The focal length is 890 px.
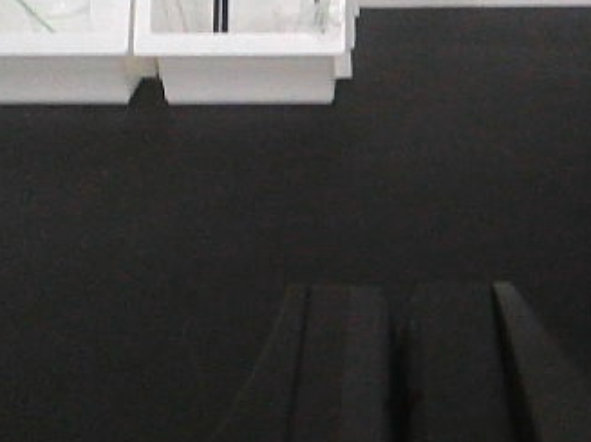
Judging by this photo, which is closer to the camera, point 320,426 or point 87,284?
point 320,426

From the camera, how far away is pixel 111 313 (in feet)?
1.588

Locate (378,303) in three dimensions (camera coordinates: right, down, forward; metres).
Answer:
(0.010, 0.010, 0.110)

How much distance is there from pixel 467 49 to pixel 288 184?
0.829 ft

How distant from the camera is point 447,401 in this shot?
9.5 centimetres

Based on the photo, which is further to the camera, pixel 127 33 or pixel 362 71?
pixel 362 71

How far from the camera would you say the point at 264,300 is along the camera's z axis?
0.488 metres

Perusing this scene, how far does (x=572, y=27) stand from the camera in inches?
30.44

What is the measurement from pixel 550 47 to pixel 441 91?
125 mm

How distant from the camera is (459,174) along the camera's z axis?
58.1 centimetres

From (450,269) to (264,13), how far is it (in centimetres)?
34.6

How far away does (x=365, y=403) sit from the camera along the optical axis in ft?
0.303

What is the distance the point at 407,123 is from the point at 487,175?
0.088m

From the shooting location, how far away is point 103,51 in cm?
64.6

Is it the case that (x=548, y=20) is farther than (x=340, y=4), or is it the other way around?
(x=548, y=20)

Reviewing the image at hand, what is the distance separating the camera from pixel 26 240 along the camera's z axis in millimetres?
538

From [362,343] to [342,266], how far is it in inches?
16.07

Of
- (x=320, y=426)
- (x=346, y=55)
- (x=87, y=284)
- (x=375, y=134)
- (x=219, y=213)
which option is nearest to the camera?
(x=320, y=426)

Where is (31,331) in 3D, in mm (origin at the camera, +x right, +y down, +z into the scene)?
(-130, 53, 476)

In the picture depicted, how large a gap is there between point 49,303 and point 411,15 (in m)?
0.463

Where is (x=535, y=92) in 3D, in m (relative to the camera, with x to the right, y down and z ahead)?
(0.184, -0.097, 0.665)

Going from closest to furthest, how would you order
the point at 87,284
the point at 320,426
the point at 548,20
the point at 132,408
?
the point at 320,426 < the point at 132,408 < the point at 87,284 < the point at 548,20

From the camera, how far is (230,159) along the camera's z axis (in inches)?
23.70
